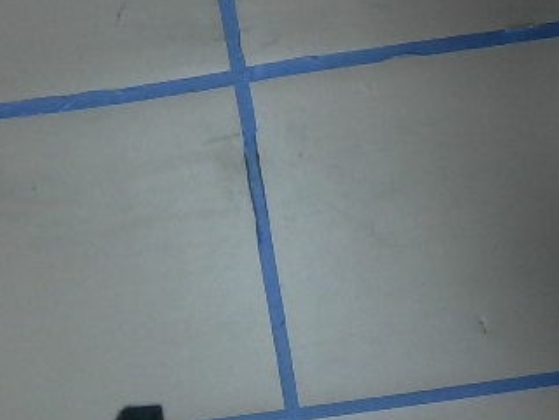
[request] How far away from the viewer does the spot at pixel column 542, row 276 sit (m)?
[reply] 0.545
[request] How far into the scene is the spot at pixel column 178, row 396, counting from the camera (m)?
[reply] 0.583
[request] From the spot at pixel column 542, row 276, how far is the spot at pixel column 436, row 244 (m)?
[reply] 0.076
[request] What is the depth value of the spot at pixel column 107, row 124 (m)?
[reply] 0.541
